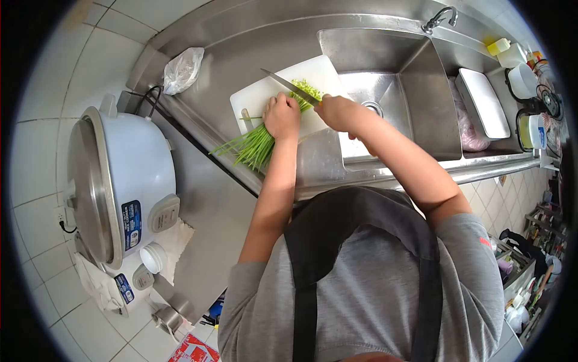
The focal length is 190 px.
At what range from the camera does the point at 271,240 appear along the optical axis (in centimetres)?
31.0

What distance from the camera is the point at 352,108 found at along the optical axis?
0.26 m

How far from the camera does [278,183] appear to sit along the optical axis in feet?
1.24

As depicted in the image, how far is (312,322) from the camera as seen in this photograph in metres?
0.16

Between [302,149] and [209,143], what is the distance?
258 mm

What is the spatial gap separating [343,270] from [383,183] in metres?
0.30

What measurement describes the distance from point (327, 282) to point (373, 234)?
0.09m

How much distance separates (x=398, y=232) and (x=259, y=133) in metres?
0.38

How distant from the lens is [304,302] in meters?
0.18

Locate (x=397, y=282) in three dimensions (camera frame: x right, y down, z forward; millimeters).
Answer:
(112, 104, 154)

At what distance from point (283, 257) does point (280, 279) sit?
3.3cm

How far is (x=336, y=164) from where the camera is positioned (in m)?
0.46

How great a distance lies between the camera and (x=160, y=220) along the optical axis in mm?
371

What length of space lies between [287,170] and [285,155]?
0.108 feet

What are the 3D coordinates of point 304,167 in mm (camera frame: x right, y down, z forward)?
(34, -54, 536)

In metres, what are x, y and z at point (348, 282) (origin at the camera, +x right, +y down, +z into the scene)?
(0.064, 0.110, 0.184)

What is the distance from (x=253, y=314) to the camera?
0.19 m

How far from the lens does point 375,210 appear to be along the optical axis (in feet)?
0.69
